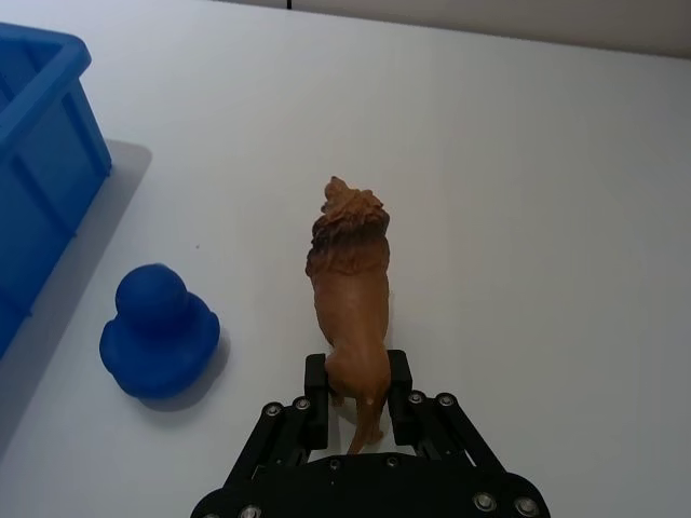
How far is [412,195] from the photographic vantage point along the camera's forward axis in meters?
0.271

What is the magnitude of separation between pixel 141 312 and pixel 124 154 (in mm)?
153

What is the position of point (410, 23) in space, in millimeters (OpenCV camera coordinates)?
(68, -234, 418)

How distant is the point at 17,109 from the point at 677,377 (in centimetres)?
32.8

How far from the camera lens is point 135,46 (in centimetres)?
34.5

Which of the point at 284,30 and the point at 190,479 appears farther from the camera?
the point at 284,30

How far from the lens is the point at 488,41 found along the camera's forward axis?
0.405 meters

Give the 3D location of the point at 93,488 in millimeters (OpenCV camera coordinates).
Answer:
(-95, 87, 160)

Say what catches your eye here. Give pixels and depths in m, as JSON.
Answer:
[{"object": "small round blue toy", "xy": [160, 329], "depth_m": 0.167}, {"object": "brown doll", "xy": [351, 281], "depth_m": 0.167}]

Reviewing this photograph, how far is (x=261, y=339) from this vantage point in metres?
0.203

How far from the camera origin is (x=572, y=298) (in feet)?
0.769

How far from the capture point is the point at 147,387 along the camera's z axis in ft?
0.545

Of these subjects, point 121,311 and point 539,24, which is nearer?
point 121,311

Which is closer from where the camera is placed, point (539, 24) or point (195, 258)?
point (195, 258)

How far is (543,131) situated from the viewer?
12.92 inches

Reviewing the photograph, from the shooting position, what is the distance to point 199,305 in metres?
0.185

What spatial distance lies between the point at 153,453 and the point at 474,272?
18.0 cm

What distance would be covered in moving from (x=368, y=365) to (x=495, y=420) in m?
0.076
